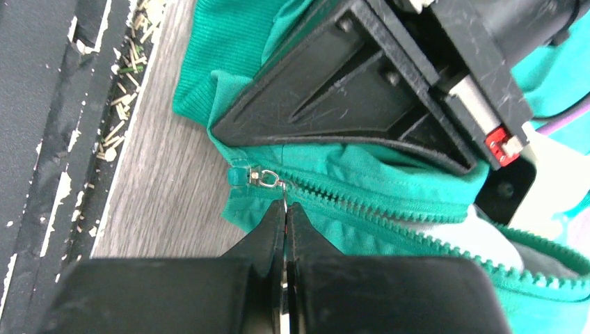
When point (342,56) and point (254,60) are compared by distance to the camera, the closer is point (342,56).
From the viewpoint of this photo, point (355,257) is 3.4 centimetres away.
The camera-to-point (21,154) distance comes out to 12.3 centimetres.
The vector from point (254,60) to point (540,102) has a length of 22.2 centimetres.
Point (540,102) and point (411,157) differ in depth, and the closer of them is point (411,157).
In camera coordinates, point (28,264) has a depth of 13.7 centimetres.
